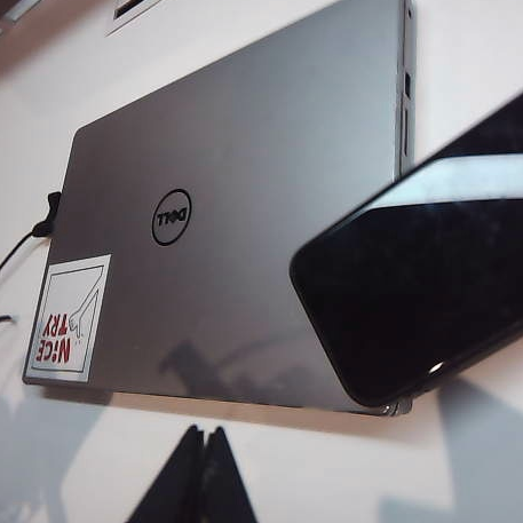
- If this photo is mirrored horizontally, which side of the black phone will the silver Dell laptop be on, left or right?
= right
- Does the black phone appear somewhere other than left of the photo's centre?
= yes
